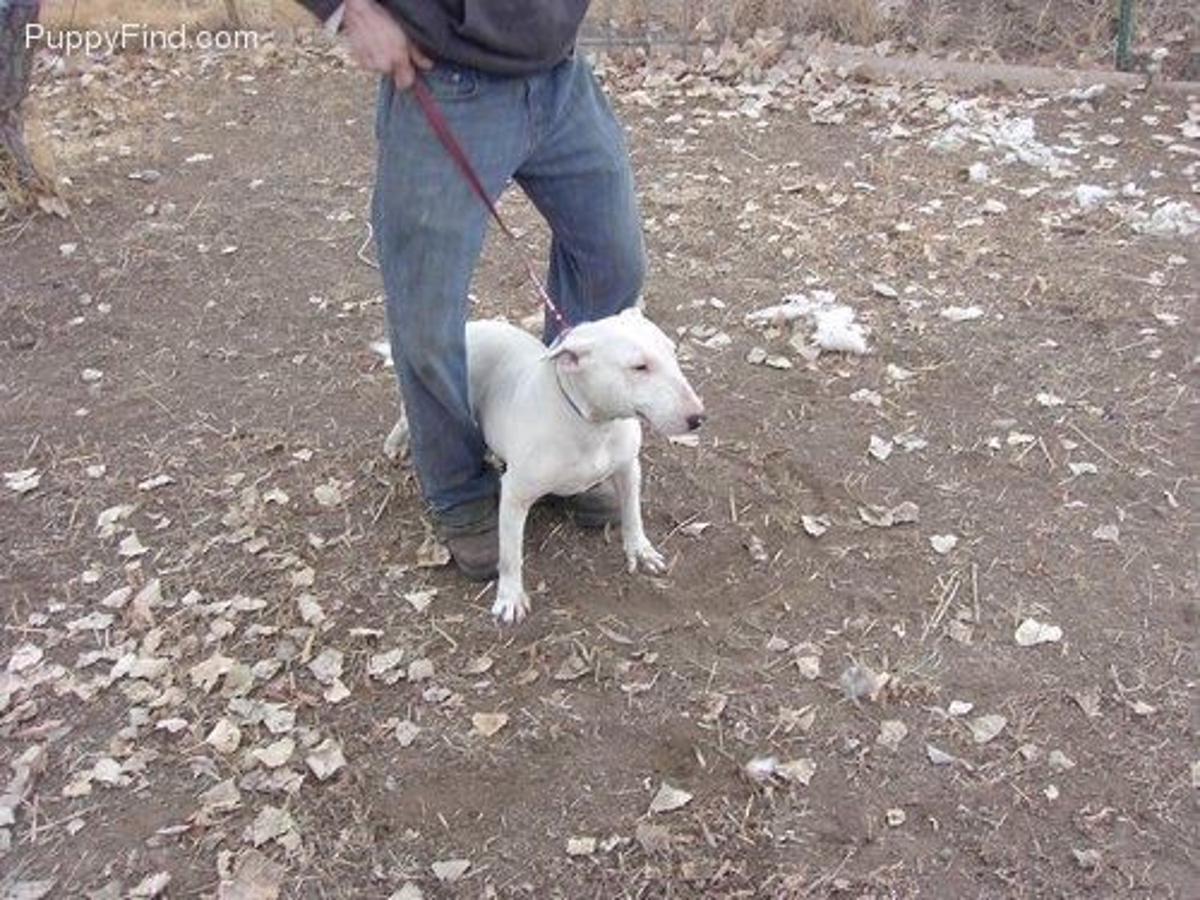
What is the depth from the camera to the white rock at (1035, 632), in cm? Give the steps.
Opposite edges: (1014, 638), (1062, 630)
True span across the view ≈ 12.8 cm
Apparent span = √((1062 - 1014)² + (638 - 630)²) = 49 px
Focal length ≈ 1190 px
Depth = focal length · true span / apparent span = 1190 · 12.8 / 49 = 310.9 cm
